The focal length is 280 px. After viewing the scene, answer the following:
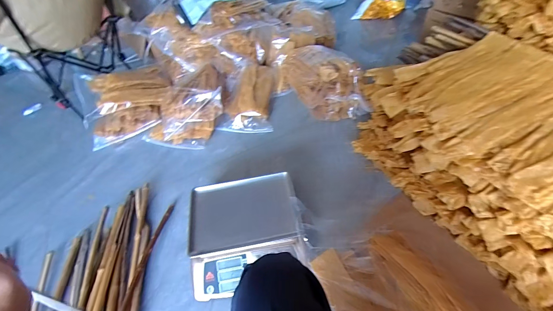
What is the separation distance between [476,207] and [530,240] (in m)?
0.123

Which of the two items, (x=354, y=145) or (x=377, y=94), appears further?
(x=354, y=145)

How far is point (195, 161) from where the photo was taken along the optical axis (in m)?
1.178

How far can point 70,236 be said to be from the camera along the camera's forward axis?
0.914 metres

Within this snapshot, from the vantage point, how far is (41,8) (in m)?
0.974

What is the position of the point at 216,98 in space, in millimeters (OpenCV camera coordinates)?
(-246, -234, 1131)

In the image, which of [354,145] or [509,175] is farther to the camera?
[354,145]

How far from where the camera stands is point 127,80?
4.087 ft

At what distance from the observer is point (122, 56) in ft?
4.815

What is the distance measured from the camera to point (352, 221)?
87.6 cm

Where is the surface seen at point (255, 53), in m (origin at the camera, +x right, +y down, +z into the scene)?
(-0.107, -0.511, 1.384)

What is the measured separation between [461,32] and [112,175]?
4.627 ft

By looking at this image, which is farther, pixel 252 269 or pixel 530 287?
pixel 530 287

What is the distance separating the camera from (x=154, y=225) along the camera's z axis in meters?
0.927

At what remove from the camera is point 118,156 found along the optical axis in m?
1.154

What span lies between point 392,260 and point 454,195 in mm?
304

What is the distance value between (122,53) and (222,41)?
1.900ft

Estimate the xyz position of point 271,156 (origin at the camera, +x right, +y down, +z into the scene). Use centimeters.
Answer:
(-2.0, 0.5, 107.8)

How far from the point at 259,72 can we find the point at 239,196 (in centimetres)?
70.4

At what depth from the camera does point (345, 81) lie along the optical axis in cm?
113.4

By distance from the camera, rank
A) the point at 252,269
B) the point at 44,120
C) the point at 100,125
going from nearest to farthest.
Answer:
1. the point at 252,269
2. the point at 100,125
3. the point at 44,120

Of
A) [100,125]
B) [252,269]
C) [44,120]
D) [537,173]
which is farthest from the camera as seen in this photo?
[44,120]

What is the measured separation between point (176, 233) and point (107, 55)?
1080 millimetres
